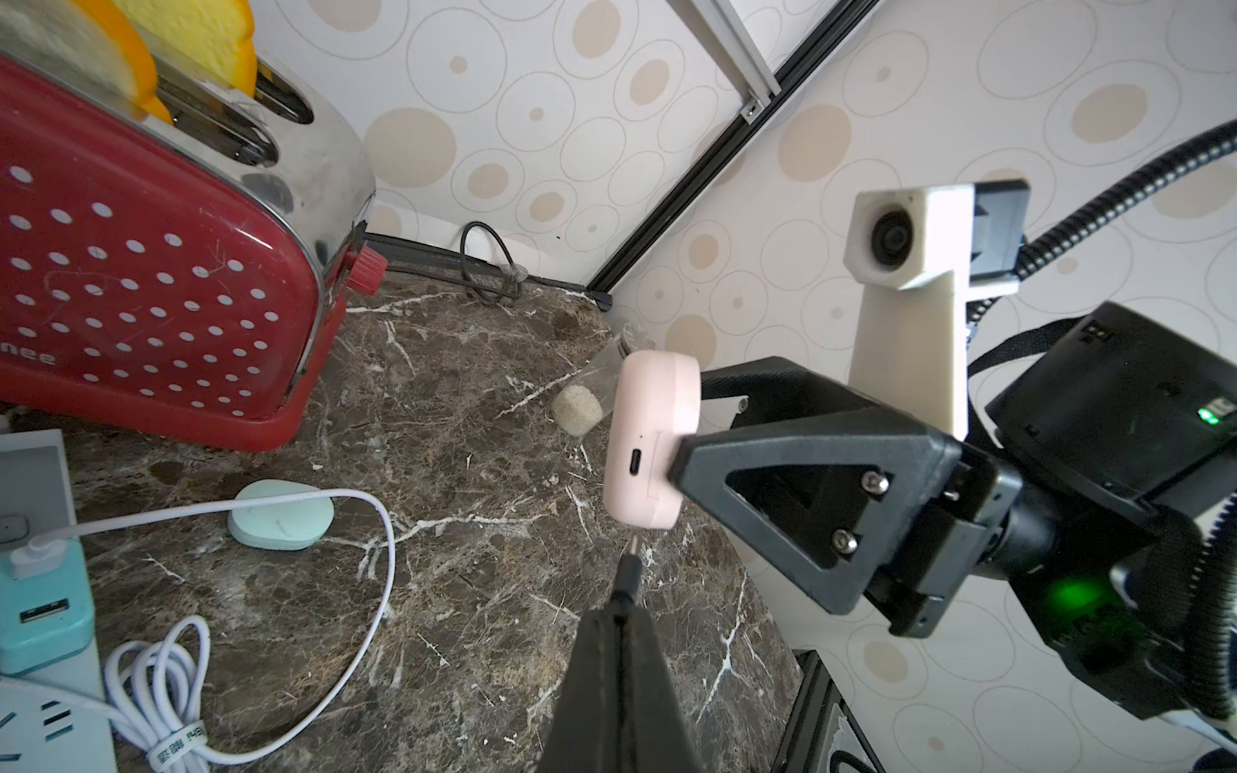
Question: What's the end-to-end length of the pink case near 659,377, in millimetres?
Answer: I'd put the pink case near 659,377 at 56 millimetres.

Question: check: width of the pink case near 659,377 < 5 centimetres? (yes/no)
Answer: yes

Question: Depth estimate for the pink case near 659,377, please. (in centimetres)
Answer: The pink case near 659,377 sits about 13.9 centimetres away.

